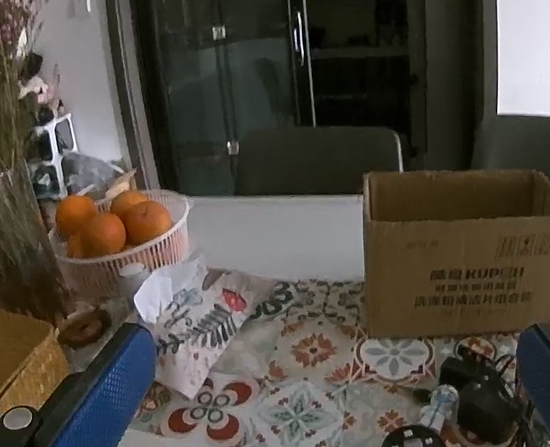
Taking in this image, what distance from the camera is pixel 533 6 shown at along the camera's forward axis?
1.23 m

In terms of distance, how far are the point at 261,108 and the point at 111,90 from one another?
695 millimetres

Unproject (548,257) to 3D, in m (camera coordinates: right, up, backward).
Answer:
(0.281, -0.038, -0.388)

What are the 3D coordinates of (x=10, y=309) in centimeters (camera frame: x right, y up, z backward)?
(-36.3, -11.8, -51.0)

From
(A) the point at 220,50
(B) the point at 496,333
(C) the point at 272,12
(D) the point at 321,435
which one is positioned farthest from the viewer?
(A) the point at 220,50

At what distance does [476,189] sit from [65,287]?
0.58 meters

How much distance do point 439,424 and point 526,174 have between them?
1.099 ft

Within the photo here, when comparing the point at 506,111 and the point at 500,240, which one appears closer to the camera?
the point at 500,240

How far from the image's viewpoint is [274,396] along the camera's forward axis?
43.4 cm

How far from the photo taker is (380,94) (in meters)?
1.94

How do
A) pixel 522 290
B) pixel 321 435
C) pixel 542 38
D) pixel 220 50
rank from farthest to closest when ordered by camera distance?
pixel 220 50, pixel 542 38, pixel 522 290, pixel 321 435

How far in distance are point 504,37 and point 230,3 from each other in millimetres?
1082

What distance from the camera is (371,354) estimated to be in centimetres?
46.7

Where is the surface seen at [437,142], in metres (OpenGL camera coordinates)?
(0.703, 0.350, -1.785)

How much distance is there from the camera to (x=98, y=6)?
5.394 ft

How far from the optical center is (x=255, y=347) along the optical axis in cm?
50.6

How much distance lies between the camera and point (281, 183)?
3.103 ft

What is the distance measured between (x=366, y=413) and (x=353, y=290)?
21.1 cm

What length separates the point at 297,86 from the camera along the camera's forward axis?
5.621 ft

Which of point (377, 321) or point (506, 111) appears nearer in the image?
point (377, 321)

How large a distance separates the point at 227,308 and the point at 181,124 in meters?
1.58

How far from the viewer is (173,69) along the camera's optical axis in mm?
1824

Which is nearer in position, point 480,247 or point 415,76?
point 480,247
